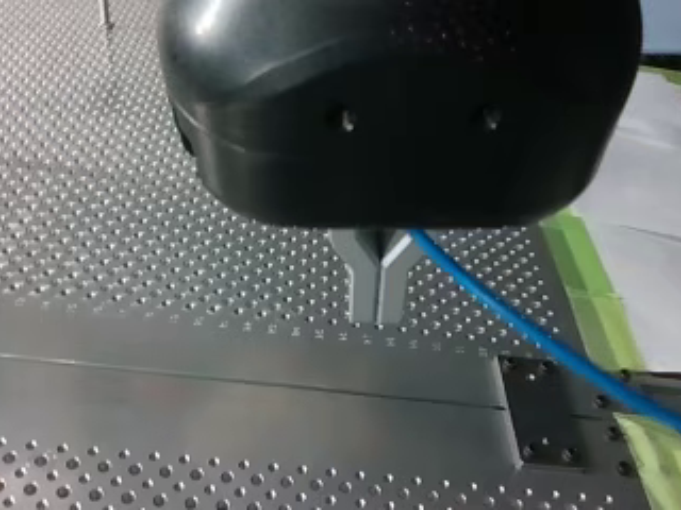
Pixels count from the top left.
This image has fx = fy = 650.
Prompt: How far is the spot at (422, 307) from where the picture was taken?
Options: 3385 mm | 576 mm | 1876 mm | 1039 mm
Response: 576 mm

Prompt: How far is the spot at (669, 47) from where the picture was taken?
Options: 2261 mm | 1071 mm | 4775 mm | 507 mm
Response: 1071 mm

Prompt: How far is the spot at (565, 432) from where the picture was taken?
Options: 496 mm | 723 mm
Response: 496 mm

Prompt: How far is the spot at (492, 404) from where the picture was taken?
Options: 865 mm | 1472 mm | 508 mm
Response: 508 mm

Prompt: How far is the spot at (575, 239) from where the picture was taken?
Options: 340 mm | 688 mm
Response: 688 mm

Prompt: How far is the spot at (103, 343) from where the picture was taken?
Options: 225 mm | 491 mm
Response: 491 mm

